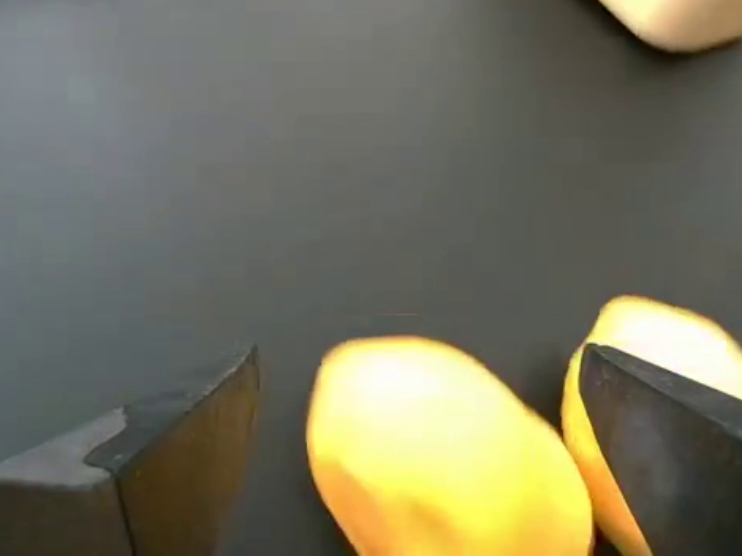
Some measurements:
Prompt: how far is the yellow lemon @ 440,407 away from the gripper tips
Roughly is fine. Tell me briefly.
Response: 2 cm in a straight line.

